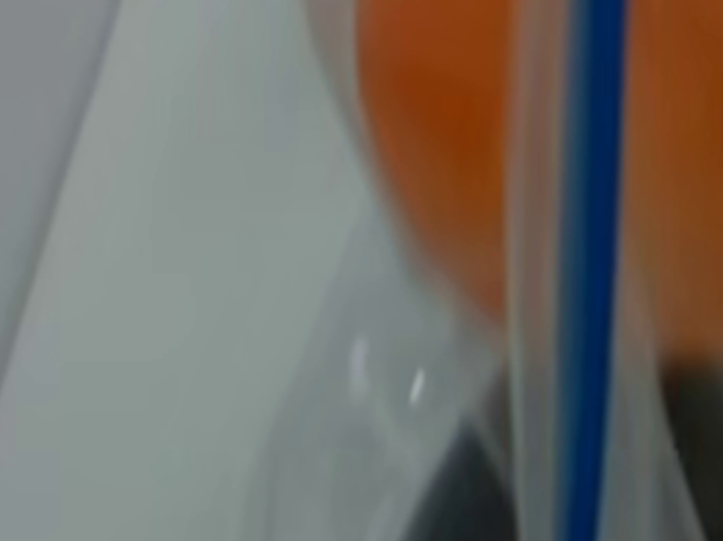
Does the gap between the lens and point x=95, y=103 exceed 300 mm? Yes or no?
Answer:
yes
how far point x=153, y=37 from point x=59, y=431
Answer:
It comes to 122 mm.
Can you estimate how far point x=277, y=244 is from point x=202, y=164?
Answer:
Roughly 56 mm in a straight line.
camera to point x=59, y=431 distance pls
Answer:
Its depth is about 491 mm.
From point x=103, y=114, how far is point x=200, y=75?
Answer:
Around 58 mm, point to point.
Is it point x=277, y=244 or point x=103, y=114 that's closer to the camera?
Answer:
Point x=277, y=244 is closer.
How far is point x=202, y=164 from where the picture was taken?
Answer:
Depth: 469 mm.
